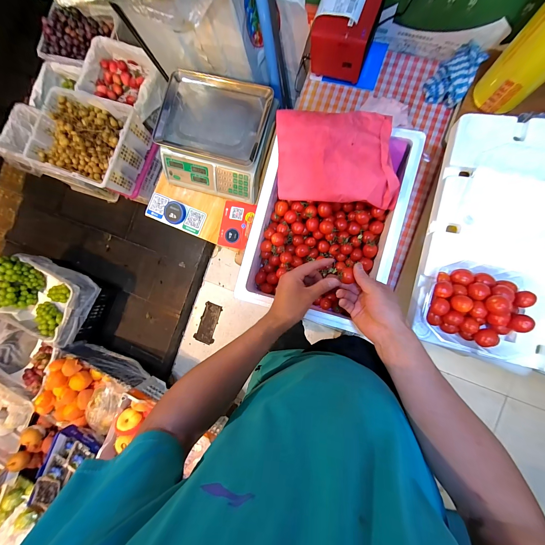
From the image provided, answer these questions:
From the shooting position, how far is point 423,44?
0.60 m

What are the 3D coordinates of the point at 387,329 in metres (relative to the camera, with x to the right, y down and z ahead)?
(0.177, 0.088, 0.371)

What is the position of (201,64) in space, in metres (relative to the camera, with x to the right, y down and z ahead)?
(-0.219, -0.643, 0.746)

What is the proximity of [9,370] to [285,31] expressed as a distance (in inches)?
94.33

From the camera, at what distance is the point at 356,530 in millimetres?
193

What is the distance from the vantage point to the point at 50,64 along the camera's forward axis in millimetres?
1354

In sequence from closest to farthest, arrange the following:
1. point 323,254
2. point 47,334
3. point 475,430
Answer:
point 475,430
point 323,254
point 47,334

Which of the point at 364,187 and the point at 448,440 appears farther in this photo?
the point at 364,187

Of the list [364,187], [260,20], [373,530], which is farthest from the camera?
[260,20]

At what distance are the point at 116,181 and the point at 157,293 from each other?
0.74 meters

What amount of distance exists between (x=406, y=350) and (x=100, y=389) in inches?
59.97

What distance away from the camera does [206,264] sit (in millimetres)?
1567

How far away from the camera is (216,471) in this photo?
0.728 ft

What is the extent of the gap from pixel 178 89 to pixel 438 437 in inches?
42.15

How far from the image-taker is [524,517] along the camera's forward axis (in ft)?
0.82

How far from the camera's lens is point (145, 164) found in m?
1.16

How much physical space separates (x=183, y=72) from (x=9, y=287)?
1561 mm

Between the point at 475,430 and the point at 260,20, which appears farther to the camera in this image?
the point at 260,20

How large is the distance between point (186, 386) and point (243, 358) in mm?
91

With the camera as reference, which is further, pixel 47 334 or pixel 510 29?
pixel 47 334

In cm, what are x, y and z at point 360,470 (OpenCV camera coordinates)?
(8.8, 19.9, 24.2)

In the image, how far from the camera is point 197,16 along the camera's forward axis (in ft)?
1.73

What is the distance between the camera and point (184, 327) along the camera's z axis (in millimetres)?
1579
